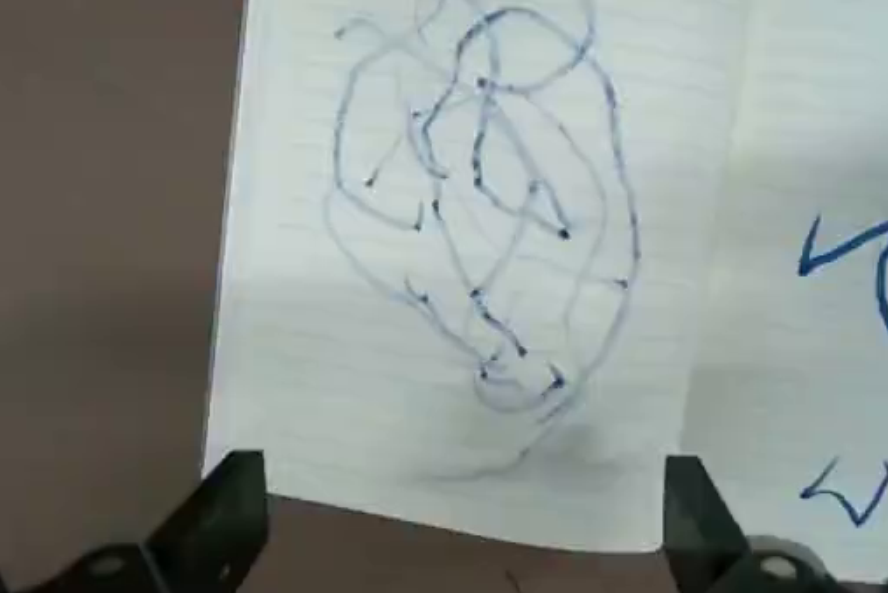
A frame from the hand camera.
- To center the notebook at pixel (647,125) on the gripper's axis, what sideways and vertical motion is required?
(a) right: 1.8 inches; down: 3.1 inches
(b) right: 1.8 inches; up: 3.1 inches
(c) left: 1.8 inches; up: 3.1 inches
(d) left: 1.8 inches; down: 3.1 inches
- b
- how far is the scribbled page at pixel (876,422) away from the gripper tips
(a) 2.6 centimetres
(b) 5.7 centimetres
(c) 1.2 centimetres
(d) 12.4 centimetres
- d
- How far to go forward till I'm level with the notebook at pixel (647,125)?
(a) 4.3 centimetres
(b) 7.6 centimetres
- a
